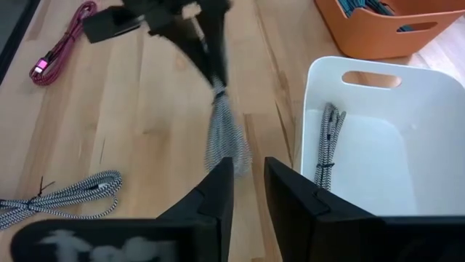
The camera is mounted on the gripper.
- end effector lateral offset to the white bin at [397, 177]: Right by 0.161 m.
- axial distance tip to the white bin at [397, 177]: 0.116 m.
